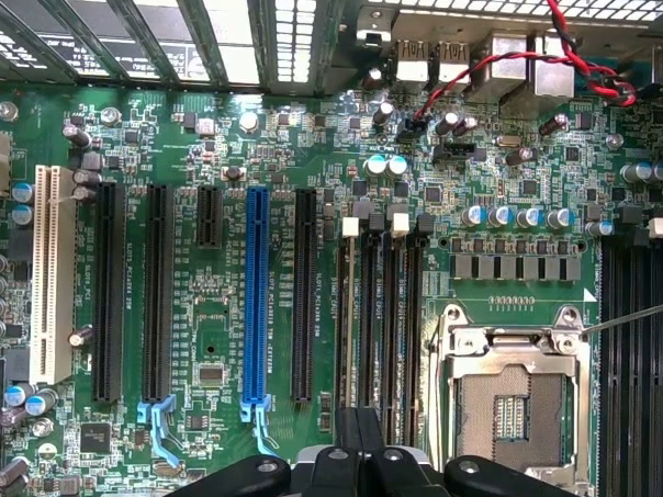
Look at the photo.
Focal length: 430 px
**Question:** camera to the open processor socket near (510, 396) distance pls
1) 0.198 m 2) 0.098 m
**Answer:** 1

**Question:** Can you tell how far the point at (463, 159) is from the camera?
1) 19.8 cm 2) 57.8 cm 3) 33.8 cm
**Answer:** 1

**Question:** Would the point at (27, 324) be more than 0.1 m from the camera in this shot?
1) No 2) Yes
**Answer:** 2

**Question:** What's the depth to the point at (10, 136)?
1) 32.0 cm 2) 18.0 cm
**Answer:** 2

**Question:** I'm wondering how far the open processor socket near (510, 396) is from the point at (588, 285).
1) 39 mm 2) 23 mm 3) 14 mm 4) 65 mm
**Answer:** 4

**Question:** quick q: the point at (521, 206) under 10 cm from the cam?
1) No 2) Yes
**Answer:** 1

